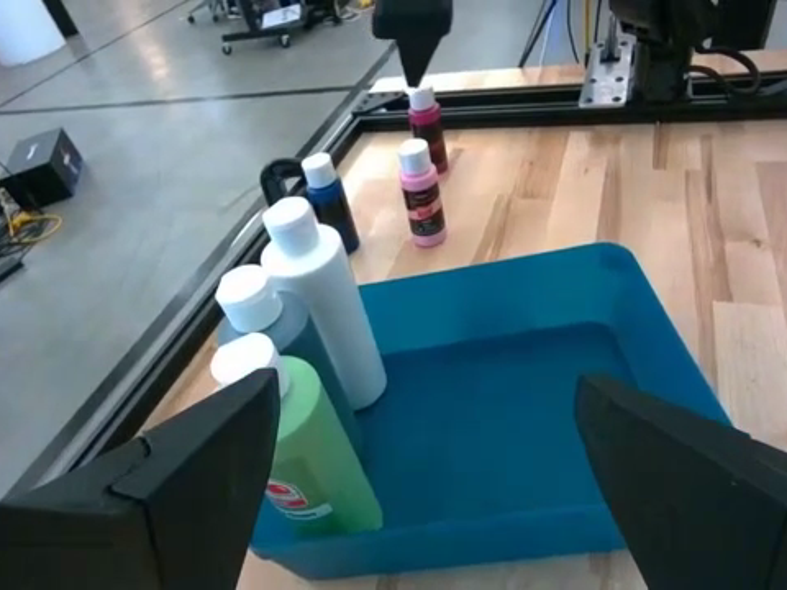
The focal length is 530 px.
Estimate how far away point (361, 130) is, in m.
0.722
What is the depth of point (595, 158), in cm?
56.1
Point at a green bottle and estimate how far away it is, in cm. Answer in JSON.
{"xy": [318, 489], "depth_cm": 25.1}
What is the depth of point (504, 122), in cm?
64.8
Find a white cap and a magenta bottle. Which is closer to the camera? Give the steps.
White cap: at (246, 354), depth ≈ 21.8 cm
Magenta bottle: at (420, 187), depth ≈ 47.2 cm
Compare the depths: 21.8 < 47.2
Answer: white cap
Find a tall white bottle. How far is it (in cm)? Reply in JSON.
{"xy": [304, 254], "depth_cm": 30.2}
